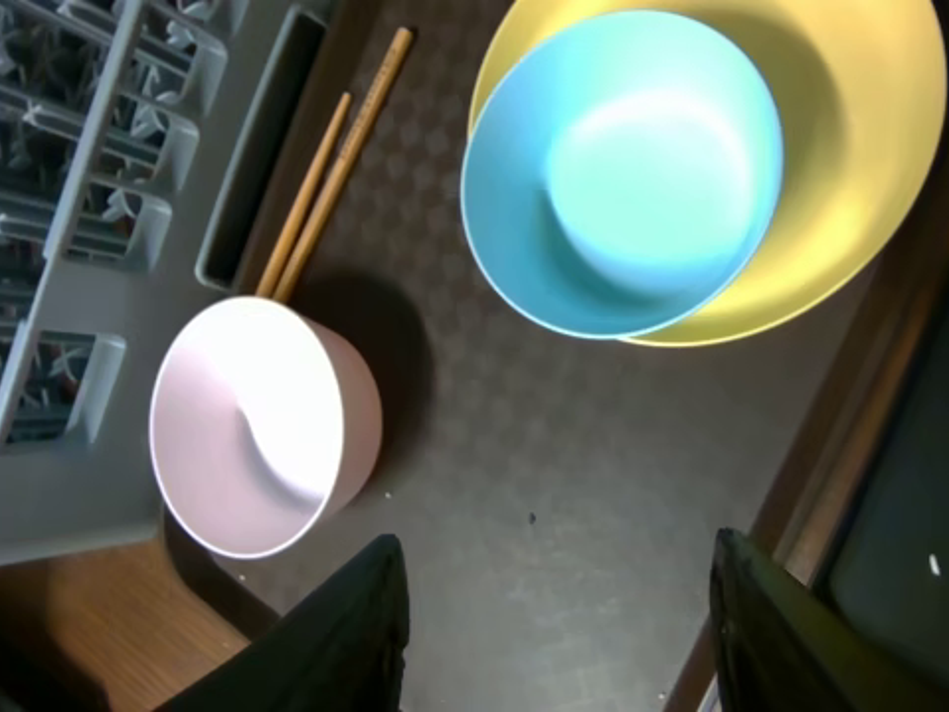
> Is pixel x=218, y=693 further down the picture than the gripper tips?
yes
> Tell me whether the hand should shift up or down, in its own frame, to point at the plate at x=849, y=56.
up
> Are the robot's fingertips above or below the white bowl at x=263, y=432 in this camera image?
below
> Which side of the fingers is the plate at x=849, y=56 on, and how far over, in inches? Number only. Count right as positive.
+4.5
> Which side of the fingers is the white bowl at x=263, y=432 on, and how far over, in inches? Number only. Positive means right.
-6.1
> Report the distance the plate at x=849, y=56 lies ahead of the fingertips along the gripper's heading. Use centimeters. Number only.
19.5
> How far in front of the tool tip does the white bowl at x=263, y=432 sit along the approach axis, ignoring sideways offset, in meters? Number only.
0.224
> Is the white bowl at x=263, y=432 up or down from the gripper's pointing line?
down
